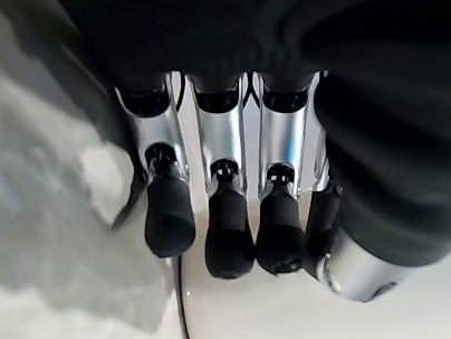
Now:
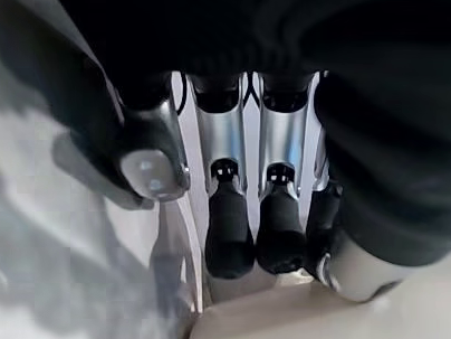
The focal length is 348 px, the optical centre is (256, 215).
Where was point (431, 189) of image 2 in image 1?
on the gripper
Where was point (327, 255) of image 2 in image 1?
on the gripper
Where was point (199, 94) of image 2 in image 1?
on the gripper
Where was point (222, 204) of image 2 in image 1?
on the gripper
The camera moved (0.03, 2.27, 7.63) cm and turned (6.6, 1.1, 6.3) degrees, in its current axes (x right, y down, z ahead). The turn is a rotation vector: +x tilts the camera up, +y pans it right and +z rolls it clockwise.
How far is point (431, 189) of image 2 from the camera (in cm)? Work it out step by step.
Same point in image 1: it moves with the camera, so can't triangulate
Depth ≈ 6.2 cm
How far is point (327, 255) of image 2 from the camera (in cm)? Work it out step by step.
Same point in image 1: it moves with the camera, so can't triangulate
Depth ≈ 11.4 cm
